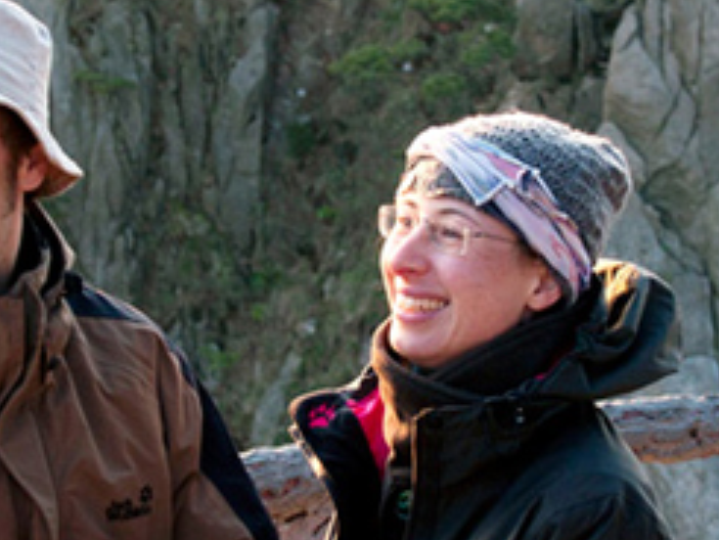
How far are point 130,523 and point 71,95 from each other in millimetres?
20167

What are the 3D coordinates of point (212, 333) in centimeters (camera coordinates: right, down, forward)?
(-230, 99, 2186)

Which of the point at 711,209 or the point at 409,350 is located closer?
the point at 409,350

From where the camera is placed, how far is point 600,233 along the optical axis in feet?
6.47

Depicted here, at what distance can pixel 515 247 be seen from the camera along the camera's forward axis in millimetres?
1928

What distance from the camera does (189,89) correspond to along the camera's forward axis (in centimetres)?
2236

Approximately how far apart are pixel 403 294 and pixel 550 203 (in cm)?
24

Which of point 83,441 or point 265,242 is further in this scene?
point 265,242

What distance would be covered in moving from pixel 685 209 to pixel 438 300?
17667 mm

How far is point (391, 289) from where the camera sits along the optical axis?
2.01 meters

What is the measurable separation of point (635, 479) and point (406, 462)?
1.13 feet

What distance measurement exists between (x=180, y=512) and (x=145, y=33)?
2070cm

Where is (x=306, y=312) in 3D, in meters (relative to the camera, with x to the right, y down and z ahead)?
(-0.80, 0.65, 21.16)

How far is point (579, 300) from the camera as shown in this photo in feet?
6.36

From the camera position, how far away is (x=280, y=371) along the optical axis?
20.9 meters

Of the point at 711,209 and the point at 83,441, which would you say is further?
the point at 711,209

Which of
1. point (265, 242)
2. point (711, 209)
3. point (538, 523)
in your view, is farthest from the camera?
point (265, 242)

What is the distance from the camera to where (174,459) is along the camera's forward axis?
6.74 ft

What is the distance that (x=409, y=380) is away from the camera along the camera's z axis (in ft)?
6.06

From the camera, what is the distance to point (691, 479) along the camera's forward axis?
17.6 meters

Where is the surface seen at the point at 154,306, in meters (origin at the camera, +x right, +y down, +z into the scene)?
(-3.22, 0.57, 21.85)

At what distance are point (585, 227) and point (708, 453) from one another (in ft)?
3.44

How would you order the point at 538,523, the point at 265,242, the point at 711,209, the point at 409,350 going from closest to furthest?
the point at 538,523, the point at 409,350, the point at 711,209, the point at 265,242
